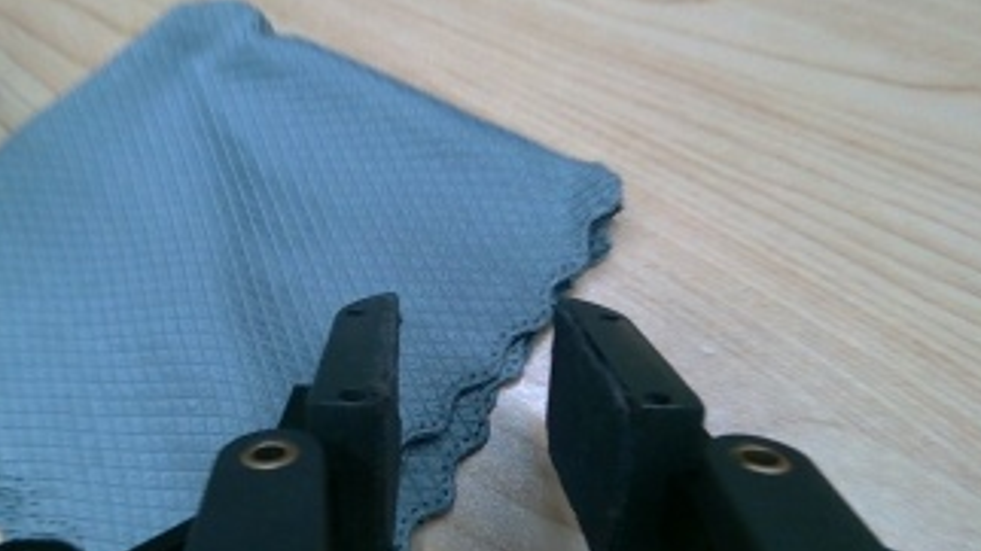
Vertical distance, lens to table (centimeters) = 11.2
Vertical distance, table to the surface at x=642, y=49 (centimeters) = 0.0
